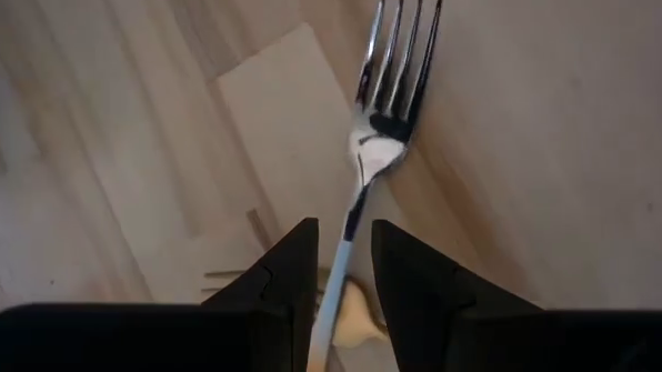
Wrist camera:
What lateral offset separates the orange-handled silver fork at pixel (389, 94) from the gripper's fingertips? Roughly is fine. -> Just about 13 mm right.
by how far is the orange-handled silver fork at pixel (389, 94) above or below the gripper axis in the wrist cam image
Roughly is fine. -> It's 40 mm up.
How much does the wrist need to advance for the fingertips to be even with the orange-handled silver fork at pixel (389, 94)? Roughly is fine. -> Estimated 26 mm.
